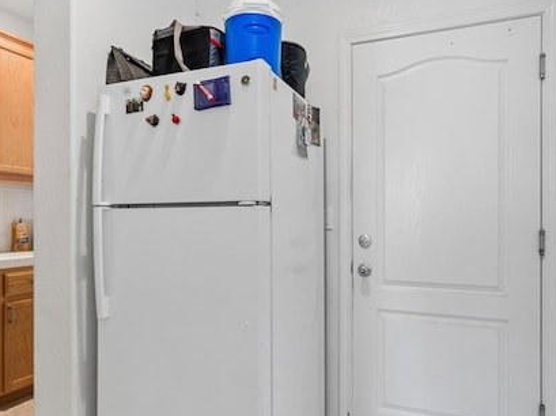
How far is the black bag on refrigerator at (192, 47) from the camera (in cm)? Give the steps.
Edge pixels: (151, 47), (223, 47)
True size ≈ 28.4 cm
Size in the image = 223 − 151 = 72 px
Focal length ≈ 410 px
Depth = focal length × true size / size in the image = 410 × 28.4 / 72 = 161.7 cm
